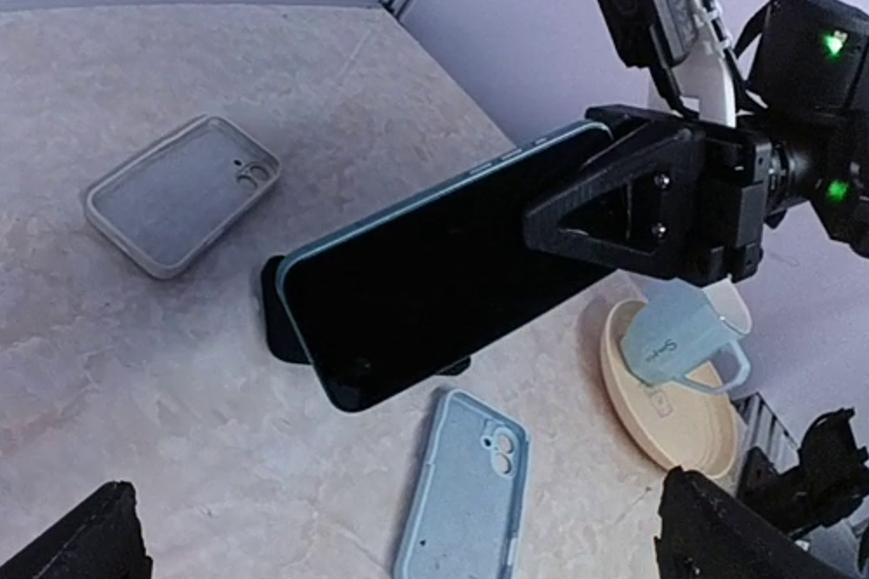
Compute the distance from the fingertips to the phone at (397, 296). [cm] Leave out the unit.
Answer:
12.8
